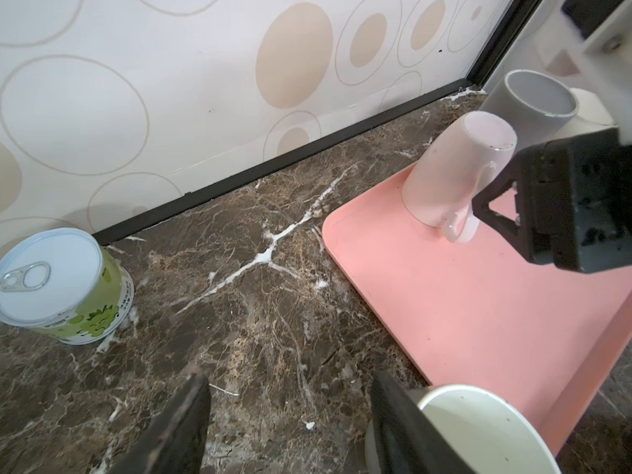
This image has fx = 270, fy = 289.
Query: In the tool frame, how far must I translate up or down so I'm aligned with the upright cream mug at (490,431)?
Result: Down by 3.3 inches.
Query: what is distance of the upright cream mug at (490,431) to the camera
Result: Roughly 6.4 inches.
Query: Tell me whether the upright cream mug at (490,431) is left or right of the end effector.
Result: Right.
